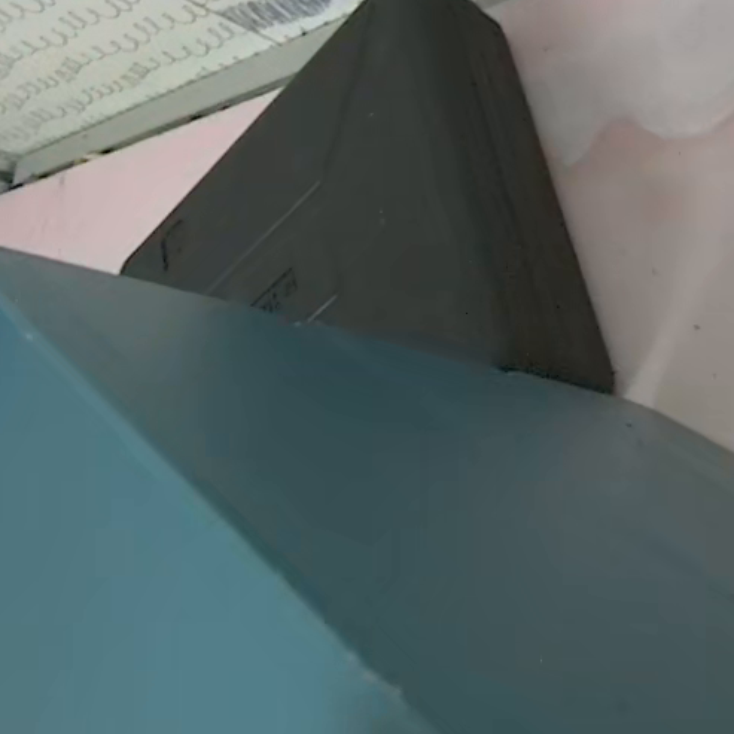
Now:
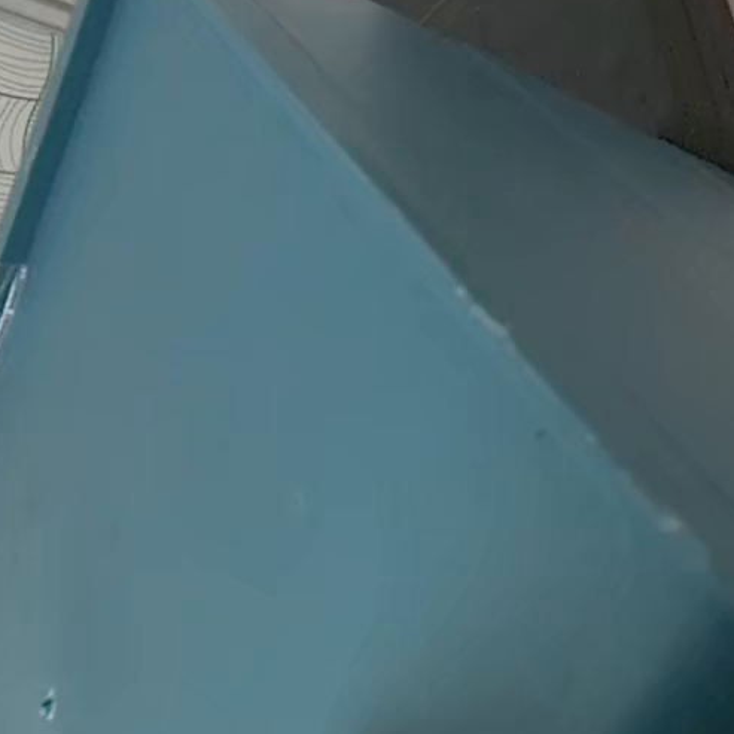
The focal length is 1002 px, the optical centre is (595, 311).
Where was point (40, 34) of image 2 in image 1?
out of view
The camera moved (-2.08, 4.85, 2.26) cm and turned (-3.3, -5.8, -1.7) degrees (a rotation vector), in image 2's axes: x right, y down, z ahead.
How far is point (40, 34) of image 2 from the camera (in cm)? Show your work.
Same point in image 1: out of view, so can't triangulate
Depth ≈ 80.2 cm
